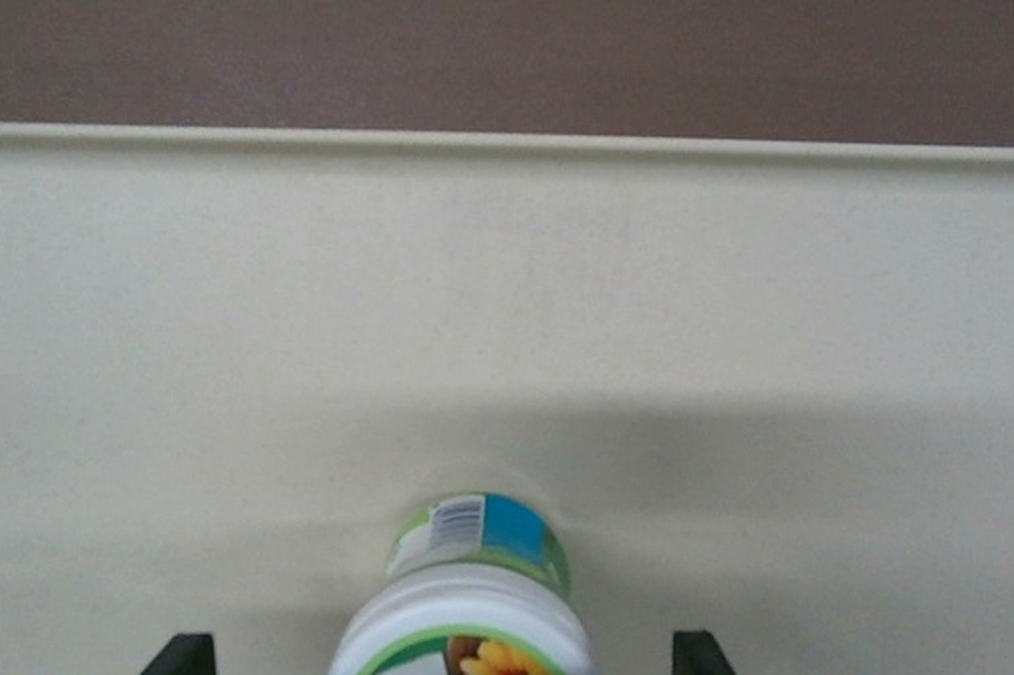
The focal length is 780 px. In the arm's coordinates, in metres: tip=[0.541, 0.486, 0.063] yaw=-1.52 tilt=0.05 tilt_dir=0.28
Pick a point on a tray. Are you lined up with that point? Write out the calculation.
Tray: at (87, 391)
Going straight down, the gripper lands at: (448, 638)
Gap right in the picture ≈ -0.104 m
Gap up in the picture ≈ 0.045 m
Picture right, in the arm's axes = (cos(yaw), sin(yaw)) = (cos(-1.52), sin(-1.52)) = (0.051, -0.999)
Picture up, in the arm's axes = (-sin(yaw), cos(yaw)) = (0.999, 0.051)
Move = gap right × picture right + gap up × picture up = -0.104 × (0.051, -0.999) + 0.045 × (0.999, 0.051) = (0.040, 0.106) m
Goal = tip + move = (0.541, 0.486) + (0.040, 0.106) = (0.581, 0.592) m
Distance to move = √(0.040² + 0.106²) = 0.113 m
Lined up (within 0.02 m)? 0.113 ≥ 0.02, so no
